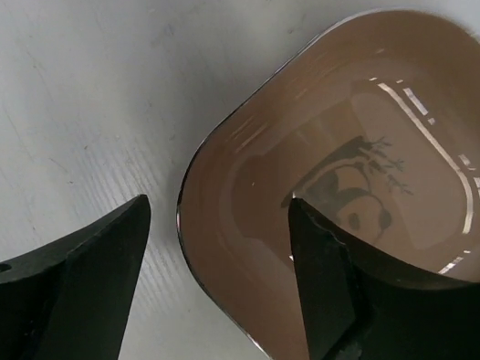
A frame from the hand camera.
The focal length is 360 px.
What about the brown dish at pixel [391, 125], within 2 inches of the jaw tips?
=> no
